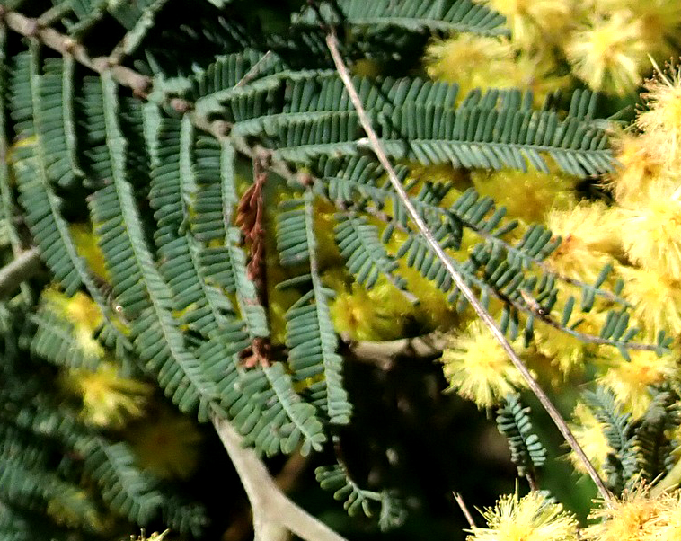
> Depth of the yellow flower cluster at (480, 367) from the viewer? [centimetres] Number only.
10.7
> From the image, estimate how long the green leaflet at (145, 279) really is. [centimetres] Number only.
3.2
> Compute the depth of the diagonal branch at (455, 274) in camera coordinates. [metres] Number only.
0.095
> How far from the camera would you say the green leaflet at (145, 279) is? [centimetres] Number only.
10.2
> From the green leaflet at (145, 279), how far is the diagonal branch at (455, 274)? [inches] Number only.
1.2
